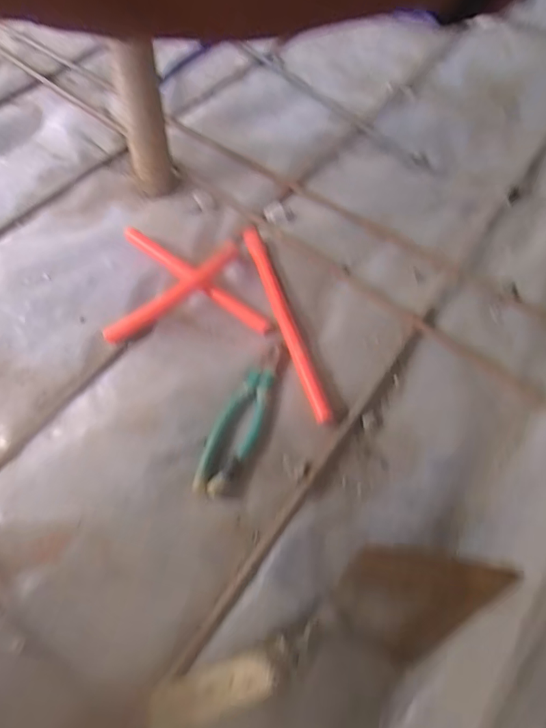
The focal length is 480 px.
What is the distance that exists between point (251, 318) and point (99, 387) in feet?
0.70

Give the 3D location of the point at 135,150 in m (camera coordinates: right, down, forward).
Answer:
(-0.215, -0.333, 0.756)

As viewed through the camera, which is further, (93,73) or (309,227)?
(93,73)

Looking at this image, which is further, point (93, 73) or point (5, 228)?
point (93, 73)

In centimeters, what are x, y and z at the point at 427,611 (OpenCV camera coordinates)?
(14.2, 22.8, 44.4)

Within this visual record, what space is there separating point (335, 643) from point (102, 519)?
265 millimetres

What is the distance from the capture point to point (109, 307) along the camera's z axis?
667 millimetres

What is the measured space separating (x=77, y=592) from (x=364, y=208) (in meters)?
0.73

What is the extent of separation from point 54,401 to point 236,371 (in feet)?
0.75

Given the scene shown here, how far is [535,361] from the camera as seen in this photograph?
658mm

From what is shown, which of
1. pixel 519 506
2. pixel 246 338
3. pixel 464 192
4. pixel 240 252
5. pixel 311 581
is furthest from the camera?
pixel 464 192

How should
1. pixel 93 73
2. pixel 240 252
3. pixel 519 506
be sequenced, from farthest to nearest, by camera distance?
pixel 93 73
pixel 240 252
pixel 519 506

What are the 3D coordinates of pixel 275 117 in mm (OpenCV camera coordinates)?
(4, -457, 899)

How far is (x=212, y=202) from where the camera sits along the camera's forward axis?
788 millimetres

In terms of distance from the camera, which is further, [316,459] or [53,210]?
[53,210]

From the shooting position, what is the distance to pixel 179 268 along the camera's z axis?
0.68 metres

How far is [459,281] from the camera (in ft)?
2.40

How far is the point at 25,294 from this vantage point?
0.68 metres

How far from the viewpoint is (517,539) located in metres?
0.52

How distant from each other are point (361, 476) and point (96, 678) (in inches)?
12.88

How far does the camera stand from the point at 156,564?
0.49 metres

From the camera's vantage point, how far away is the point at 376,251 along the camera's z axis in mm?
734

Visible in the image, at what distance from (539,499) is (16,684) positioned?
55.8 cm
